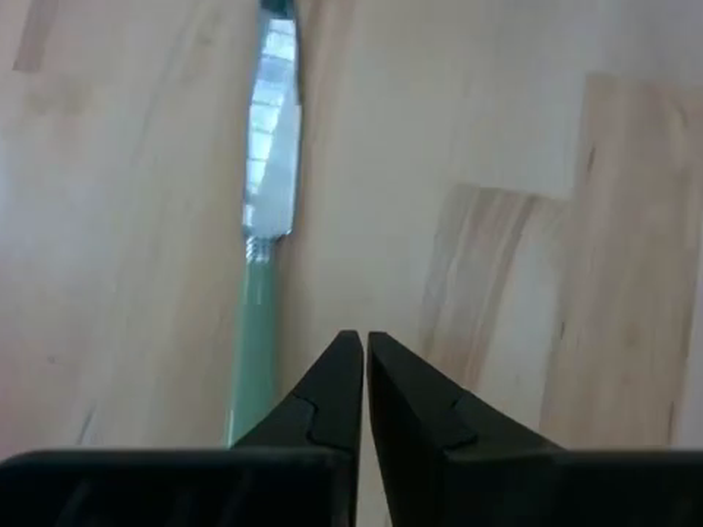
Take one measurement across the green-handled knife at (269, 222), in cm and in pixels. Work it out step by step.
Actual span ≈ 1.8 cm
Edge pixels: (243, 221), (291, 224)
Span in pixels = √((291 - 243)² + (224 - 221)²) = 48 px
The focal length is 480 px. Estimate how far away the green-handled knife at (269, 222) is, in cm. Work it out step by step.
Distance from the camera = focal length × actual span / span in pixels = 480 × 1.8 / 48 = 18.0 cm
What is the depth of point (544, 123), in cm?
17.0
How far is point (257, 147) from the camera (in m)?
0.176
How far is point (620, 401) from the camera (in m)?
0.155
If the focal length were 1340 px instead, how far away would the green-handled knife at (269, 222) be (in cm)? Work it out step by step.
Distance from the camera = focal length × actual span / span in pixels = 1340 × 1.8 / 48 = 50.2 cm
